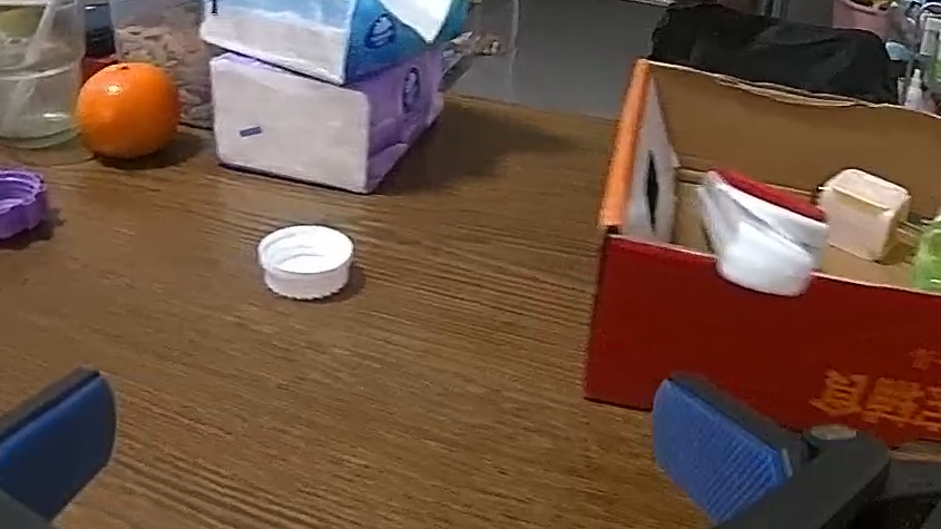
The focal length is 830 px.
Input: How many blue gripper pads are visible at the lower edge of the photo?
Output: There are two blue gripper pads visible.
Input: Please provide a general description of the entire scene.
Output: A wooden-looking surface holds a white lid, a purple ring-shaped item, a round orange fruit, clear containers and stacked soft packages in blue and purple. On the right stands an open red box containing several items, including a white and red object. Two blue-padded gripper jaws appear at the lower edge of the view.
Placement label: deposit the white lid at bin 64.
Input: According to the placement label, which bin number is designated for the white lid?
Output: Bin 64
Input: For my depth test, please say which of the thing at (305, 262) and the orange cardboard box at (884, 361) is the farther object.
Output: thing at (305, 262)
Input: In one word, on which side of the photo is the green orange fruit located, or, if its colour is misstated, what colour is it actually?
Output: Orange
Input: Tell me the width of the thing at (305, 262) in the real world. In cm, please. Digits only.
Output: 4.1
